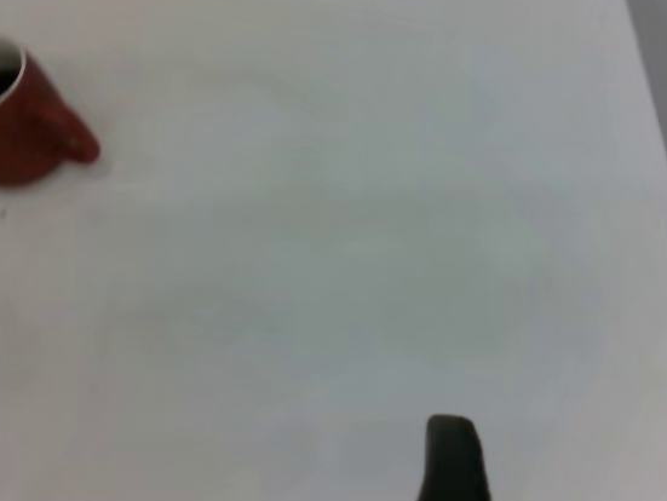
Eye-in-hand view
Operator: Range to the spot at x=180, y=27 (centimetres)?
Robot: 67.3 cm.
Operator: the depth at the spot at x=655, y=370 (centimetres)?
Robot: 50.5 cm.
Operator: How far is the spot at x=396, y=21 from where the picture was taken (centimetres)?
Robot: 67.0 cm.
